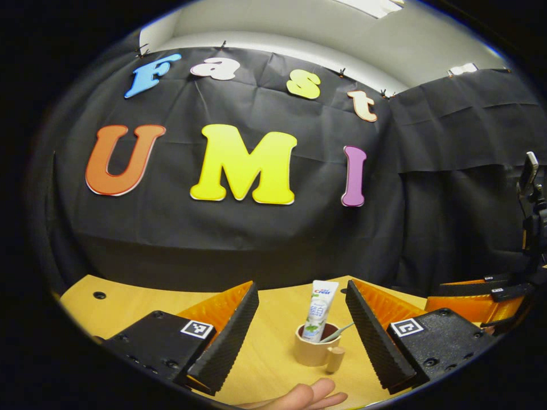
camera-to-toothpaste tube at (320,310) distance - 0.248 metres
camera-to-spot at pixel (229,230) distance - 0.534 metres
camera-to-spot at pixel (426,122) distance - 0.711 metres
